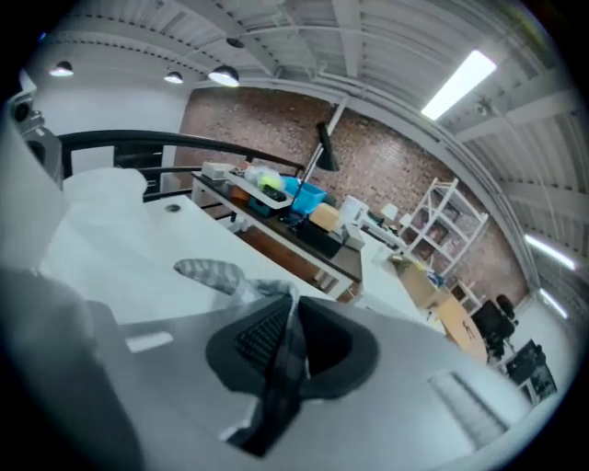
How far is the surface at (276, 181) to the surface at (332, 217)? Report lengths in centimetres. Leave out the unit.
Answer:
37.3
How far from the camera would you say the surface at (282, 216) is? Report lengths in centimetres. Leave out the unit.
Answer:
72.3
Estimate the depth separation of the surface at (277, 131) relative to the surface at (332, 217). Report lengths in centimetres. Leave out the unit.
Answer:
206.0
